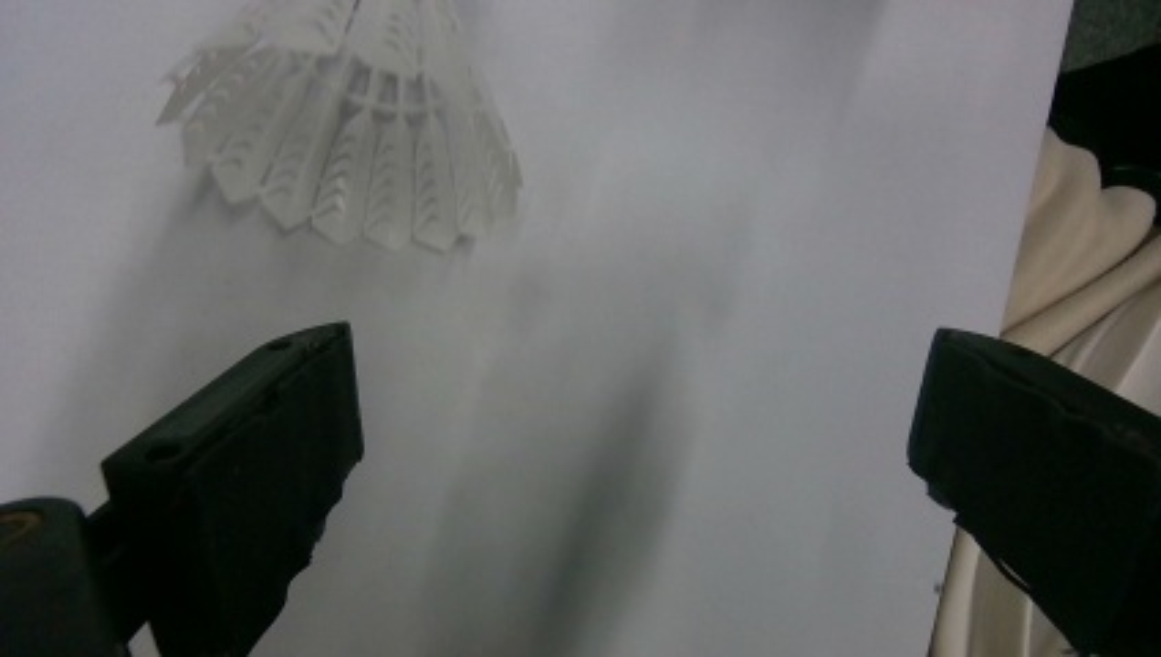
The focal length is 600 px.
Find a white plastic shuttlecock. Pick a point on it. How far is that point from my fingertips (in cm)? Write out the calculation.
Where the fingertips would meet: at (631, 368), depth ≈ 11.4 cm
White plastic shuttlecock: at (332, 108), depth ≈ 14.4 cm
Ahead = object depth - fingertip depth = 14.4 - 11.4 = 3.0 cm
Right of the fingertips ≈ -7.0 cm
Down from the fingertips ≈ -6.1 cm
Total distance = sqrt(ahead^2 + right^2 + down^2) = sqrt(3.0^2 + (-7.0)^2 + (-6.1)^2) = 9.8 cm
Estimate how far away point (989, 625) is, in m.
0.19
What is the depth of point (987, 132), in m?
0.17
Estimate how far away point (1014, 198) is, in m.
0.17
